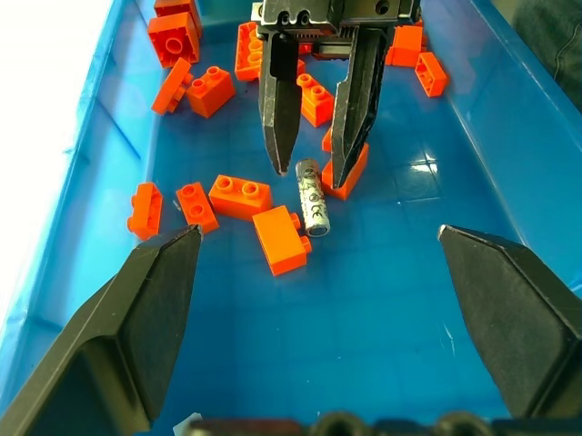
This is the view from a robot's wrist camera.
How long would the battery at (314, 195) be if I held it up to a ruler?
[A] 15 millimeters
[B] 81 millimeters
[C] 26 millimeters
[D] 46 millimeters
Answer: D
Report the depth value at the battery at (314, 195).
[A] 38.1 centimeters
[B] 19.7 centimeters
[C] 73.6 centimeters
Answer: B
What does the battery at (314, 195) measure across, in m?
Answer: 0.014 meters.
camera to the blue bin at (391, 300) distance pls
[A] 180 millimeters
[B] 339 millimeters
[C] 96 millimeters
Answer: A
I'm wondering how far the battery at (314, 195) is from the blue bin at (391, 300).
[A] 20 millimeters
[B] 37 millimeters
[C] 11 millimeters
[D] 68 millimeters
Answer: D
